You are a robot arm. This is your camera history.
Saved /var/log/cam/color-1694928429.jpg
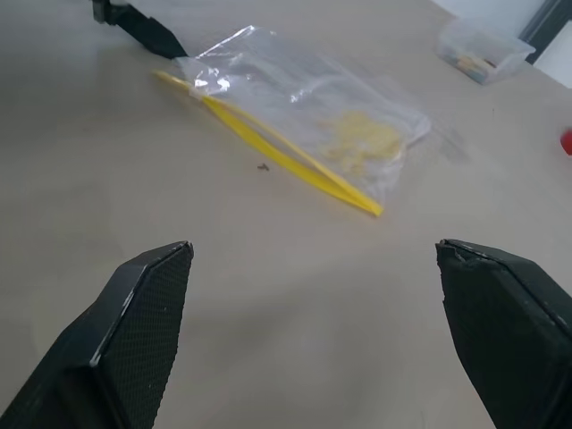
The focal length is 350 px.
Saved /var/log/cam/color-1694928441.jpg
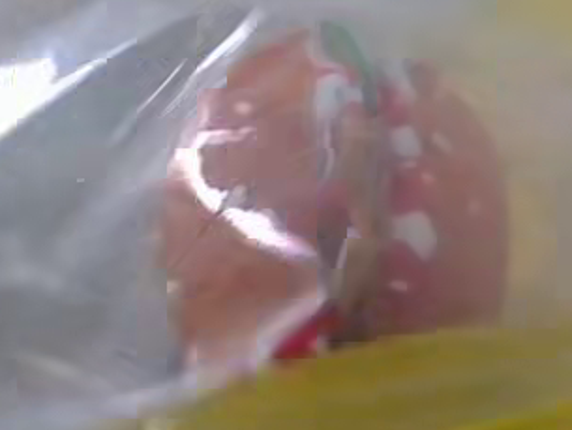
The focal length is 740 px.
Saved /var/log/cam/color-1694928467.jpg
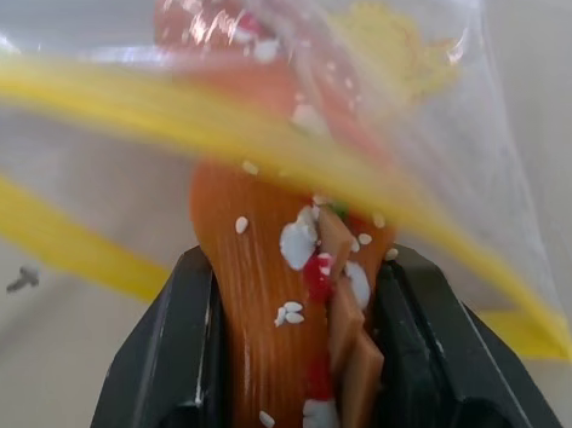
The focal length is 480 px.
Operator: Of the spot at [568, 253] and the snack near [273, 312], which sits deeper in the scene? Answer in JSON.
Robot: {"estimate": "spot at [568, 253]"}
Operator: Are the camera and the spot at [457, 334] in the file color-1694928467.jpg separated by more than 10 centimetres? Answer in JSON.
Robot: {"estimate": false}
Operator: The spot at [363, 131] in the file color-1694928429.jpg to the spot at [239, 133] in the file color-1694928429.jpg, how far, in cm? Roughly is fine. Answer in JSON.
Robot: {"estimate_cm": 12}
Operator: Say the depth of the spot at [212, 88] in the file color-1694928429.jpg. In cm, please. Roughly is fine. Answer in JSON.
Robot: {"estimate_cm": 31}
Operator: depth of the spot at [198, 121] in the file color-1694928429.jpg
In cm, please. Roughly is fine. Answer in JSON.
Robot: {"estimate_cm": 28}
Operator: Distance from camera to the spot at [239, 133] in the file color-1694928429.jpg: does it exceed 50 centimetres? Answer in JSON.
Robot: {"estimate": false}
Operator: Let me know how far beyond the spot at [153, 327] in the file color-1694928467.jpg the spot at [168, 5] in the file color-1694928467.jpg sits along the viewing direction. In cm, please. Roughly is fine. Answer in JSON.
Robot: {"estimate_cm": 3}
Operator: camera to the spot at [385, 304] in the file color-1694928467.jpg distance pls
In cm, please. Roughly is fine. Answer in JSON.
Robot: {"estimate_cm": 7}
